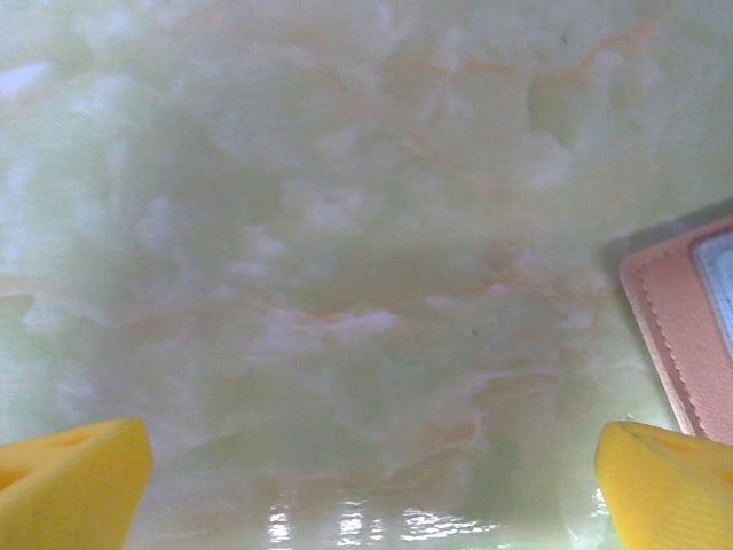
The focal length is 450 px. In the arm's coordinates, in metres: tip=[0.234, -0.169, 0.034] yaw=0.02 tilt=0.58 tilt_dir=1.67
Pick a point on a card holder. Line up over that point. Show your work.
Card holder: pixel (678, 281)
Going straight down, the gripper lands at: (376, 393)
Error right in the image ≈ 0.077 m
Error up in the image ≈ 0.029 m
Image right, in the arm's axes = (cos(yaw), sin(yaw)) = (cos(0.02), sin(0.02)) = (1.000, 0.020)
Image up, in the arm's axes = (-sin(yaw), cos(yaw)) = (-0.020, 1.000)
Move = error right × image right + error up × image up = 0.077 × (1.000, 0.020) + 0.029 × (-0.020, 1.000) = (0.076, 0.031) m
Target = tip + move = (0.234, -0.169) + (0.076, 0.031) = (0.310, -0.138) m
Distance to move = √(0.076² + 0.031²) = 0.082 m
Already lined up (within 0.02 m)? 0.082 ≥ 0.02, so no
